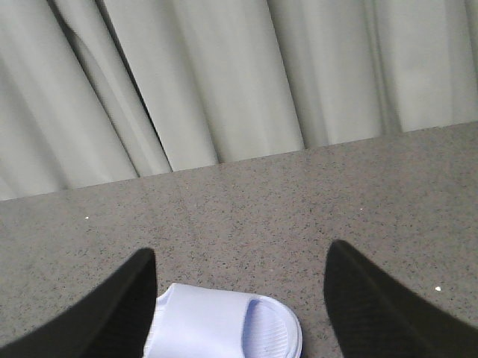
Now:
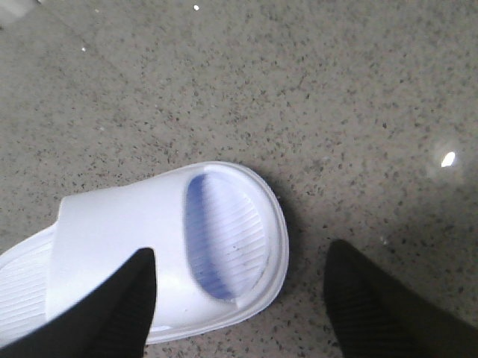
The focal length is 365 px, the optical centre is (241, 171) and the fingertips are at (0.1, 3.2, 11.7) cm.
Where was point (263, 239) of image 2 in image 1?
[285, 347]
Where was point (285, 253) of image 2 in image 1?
[297, 357]
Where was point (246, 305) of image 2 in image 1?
out of view
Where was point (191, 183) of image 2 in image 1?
[251, 302]
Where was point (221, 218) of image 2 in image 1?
[261, 331]
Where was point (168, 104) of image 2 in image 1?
[242, 257]
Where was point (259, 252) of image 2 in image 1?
[281, 353]
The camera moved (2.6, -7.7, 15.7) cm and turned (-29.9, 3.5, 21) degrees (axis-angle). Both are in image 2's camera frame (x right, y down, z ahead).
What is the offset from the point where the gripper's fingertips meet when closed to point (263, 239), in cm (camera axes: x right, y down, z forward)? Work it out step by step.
Match in image 1: (285, 347)
Lens distortion: small
With the camera's turn undone = (285, 347) rotated by (29.9, -3.5, -21) degrees = (281, 127)
Parallax in y = 127 - 239 = -112 px
Pixels from centre = 127 - 171 = -44 px
Depth = (focal length * move down - pixels from centre * move ahead) / parallax = (365 * (-7.7) - (-44) * 15.7) / (-112) = (-2810.5 - (-690.8)) / (-112) = -2119.7 / (-112) = 18.9 cm
Right of the camera = (x - centre x) * depth / focal length = (263 - 241) * 18.9 / 365 = 1.1 cm
Down from the camera = (y - centre y) * depth / focal length = (239 - 171) * 18.9 / 365 = 3.5 cm
Offset = (right, down, depth) - fingertips = (1.1, 3.5, 18.9) - (0.1, 3.2, 11.7) = (1.0, 0.3, 7.2) cm
Between the fingers? no
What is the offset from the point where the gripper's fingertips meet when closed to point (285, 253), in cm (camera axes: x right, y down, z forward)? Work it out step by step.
Match in image 1: (297, 357)
Lens distortion: small
With the camera's turn undone = (297, 357) rotated by (29.9, -3.5, -21) degrees = (293, 131)
Parallax in y = 131 - 253 = -122 px
Pixels from centre = 131 - 171 = -40 px
Depth = (focal length * move down - pixels from centre * move ahead) / parallax = (365 * (-7.7) - (-40) * 15.7) / (-122) = (-2810.5 - (-628)) / (-122) = -2182.5 / (-122) = 17.9 cm
Right of the camera = (x - centre x) * depth / focal length = (285 - 241) * 17.9 / 365 = 2.2 cm
Down from the camera = (y - centre y) * depth / focal length = (253 - 171) * 17.9 / 365 = 4.0 cm
Offset = (right, down, depth) - fingertips = (2.2, 4.0, 17.9) - (0.1, 3.2, 11.7) = (2.1, 0.8, 6.2) cm
Between the fingers? no
